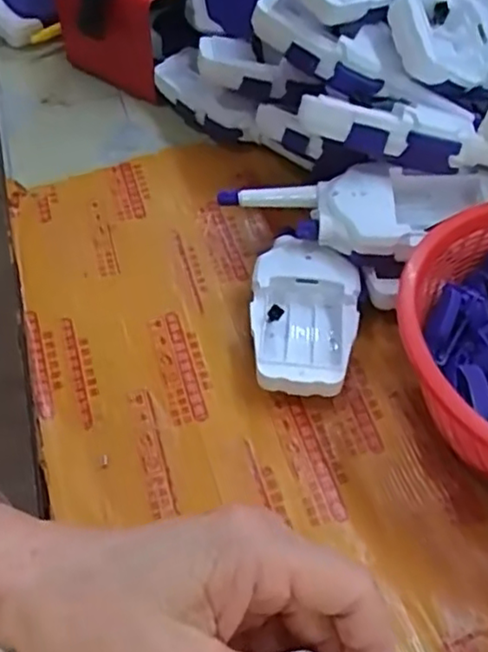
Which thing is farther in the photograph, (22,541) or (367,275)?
(367,275)

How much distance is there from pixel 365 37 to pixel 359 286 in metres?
0.158

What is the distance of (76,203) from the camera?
0.480m

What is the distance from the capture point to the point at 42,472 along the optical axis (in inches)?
13.64

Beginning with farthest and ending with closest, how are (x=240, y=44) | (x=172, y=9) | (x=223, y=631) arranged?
(x=172, y=9) > (x=240, y=44) > (x=223, y=631)

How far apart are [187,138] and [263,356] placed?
0.249 m

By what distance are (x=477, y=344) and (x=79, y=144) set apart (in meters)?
0.362

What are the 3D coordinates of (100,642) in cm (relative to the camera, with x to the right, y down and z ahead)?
(-4.4, 9.6, 20.3)

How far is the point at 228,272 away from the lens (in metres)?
0.445

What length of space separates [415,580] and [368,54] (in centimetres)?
30.5

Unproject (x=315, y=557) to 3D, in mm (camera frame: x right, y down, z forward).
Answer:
(24, 77, 222)

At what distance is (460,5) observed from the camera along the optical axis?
412 mm

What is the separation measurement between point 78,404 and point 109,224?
0.150 metres

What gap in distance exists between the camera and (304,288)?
0.395m

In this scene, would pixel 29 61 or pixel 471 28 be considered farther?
pixel 29 61

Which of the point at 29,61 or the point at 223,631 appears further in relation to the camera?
the point at 29,61

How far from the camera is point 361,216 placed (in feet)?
1.254

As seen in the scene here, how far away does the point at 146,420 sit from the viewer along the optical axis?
37.0cm

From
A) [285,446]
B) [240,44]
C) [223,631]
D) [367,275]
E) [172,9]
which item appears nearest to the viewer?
[223,631]

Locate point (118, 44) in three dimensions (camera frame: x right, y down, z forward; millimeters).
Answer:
(-107, -240, 549)

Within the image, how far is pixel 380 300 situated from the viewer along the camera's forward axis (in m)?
0.398

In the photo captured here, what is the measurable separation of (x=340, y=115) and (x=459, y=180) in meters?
0.089

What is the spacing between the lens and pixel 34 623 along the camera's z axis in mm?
210
